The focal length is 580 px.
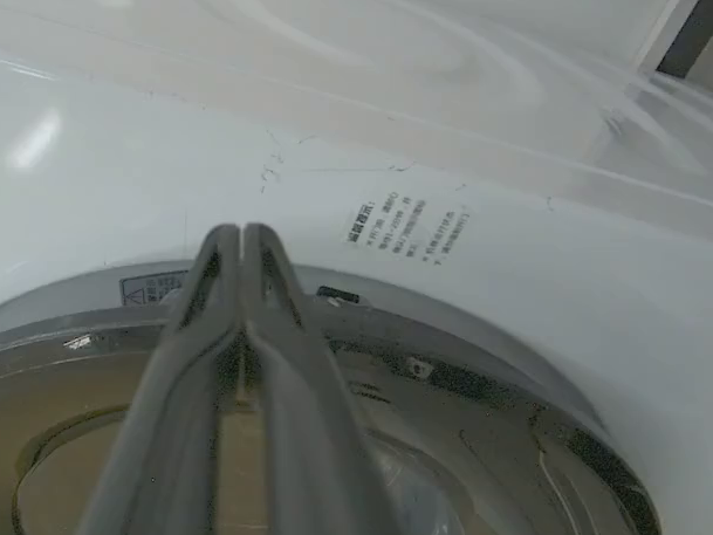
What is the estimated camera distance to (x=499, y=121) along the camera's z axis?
1.074ft

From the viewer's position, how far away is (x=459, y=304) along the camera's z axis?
0.969 ft

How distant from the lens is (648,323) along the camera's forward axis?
0.317m

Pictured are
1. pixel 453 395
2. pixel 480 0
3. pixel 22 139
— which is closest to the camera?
pixel 22 139

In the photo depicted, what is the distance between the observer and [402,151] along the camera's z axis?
9.82 inches

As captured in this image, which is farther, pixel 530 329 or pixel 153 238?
pixel 530 329

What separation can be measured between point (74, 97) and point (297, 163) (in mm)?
95

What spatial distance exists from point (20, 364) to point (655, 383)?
1.045ft

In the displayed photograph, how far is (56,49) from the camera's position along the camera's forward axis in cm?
21.1

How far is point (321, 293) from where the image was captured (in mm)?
262

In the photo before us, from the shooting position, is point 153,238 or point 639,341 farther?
point 639,341

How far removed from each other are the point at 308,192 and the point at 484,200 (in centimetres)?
7.4

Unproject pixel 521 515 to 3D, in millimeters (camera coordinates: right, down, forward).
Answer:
(85, 130, 342)

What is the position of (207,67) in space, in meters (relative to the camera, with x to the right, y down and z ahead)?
(-0.065, -0.089, 0.245)

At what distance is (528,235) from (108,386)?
0.666 ft

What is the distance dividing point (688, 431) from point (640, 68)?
53.8 cm

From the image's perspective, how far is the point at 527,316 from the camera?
305mm

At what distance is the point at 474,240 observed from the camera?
272 mm

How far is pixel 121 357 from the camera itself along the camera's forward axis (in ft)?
0.790

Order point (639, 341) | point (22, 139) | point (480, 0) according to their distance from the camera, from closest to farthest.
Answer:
point (22, 139)
point (639, 341)
point (480, 0)

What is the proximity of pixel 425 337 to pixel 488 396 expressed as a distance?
1.52 inches

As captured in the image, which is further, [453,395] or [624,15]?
[624,15]

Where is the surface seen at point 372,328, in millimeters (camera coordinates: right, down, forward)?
(6, 25, 250)
